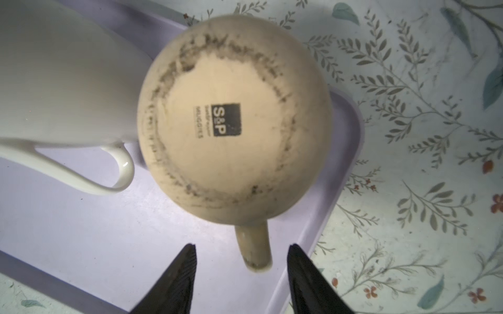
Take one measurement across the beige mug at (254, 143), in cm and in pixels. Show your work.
Actual span ≈ 7.7 cm
Edges: (142, 85), (317, 175)
Apparent span = √((317 - 142)² + (175 - 85)²) = 197 px
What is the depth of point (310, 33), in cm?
14.0
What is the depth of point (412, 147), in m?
0.143
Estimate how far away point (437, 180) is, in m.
0.145
